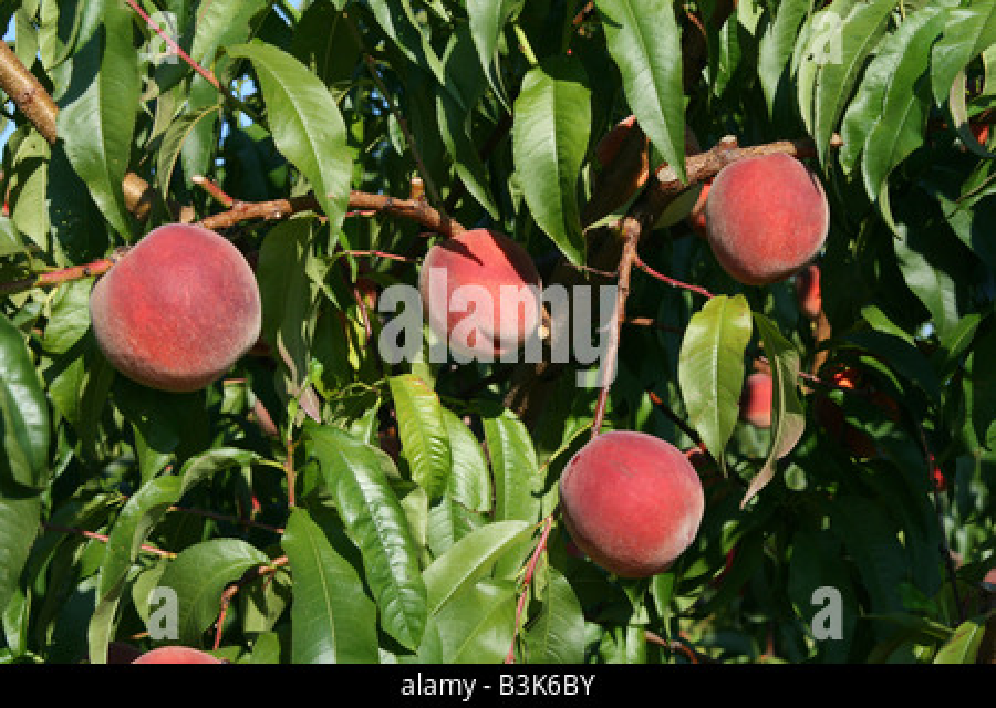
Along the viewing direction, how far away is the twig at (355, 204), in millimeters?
801 mm.
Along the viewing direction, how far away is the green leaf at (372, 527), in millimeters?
734 mm.
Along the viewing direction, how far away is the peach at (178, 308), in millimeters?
749 mm.
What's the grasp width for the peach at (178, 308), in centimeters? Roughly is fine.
7 cm.
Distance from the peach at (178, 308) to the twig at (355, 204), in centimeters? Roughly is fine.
10 cm.
